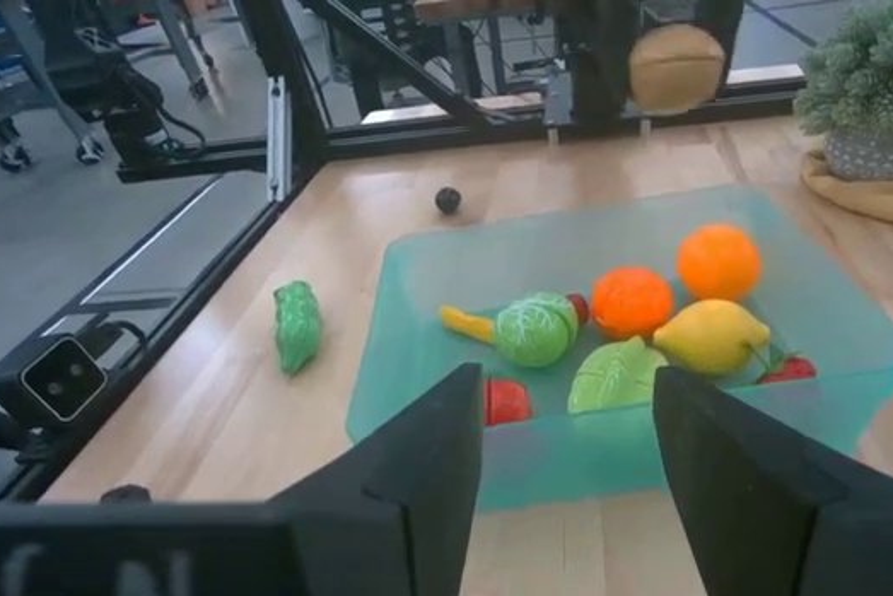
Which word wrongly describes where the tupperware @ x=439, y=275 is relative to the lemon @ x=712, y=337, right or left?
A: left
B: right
B: right
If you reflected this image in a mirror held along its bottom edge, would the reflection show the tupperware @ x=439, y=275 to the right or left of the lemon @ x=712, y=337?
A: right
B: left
B: left
